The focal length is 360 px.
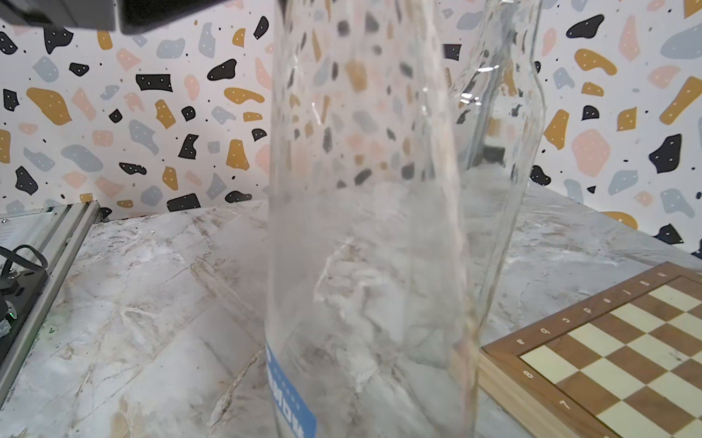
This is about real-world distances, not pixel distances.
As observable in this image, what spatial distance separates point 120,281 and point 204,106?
1.039 feet

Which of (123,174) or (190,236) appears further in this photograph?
(123,174)

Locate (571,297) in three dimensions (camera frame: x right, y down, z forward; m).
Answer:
(0.210, 0.074, 0.400)

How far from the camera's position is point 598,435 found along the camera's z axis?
23.5 centimetres

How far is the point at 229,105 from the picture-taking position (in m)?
0.595

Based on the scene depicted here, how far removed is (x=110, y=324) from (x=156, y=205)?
32.8 centimetres

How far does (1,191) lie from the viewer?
19.54 inches

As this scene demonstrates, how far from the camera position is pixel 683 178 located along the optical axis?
1.704 feet

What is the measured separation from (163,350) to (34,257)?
0.841 feet

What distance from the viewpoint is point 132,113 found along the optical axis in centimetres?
53.9

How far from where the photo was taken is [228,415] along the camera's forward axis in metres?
0.246

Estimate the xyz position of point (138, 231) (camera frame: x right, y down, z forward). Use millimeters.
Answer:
(-308, 16, 476)

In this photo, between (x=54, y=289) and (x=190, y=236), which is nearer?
(x=54, y=289)

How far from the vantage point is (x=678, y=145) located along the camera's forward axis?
521 mm

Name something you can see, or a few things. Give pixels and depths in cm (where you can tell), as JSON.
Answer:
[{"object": "blue label", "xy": [292, 399]}, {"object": "wooden chessboard", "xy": [664, 376], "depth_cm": 28.0}, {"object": "clear glass bottle", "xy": [367, 215]}]

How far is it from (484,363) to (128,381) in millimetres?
282

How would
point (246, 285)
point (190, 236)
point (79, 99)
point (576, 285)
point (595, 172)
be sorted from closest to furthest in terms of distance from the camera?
1. point (246, 285)
2. point (576, 285)
3. point (190, 236)
4. point (79, 99)
5. point (595, 172)

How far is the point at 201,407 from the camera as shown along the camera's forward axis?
24.9 cm
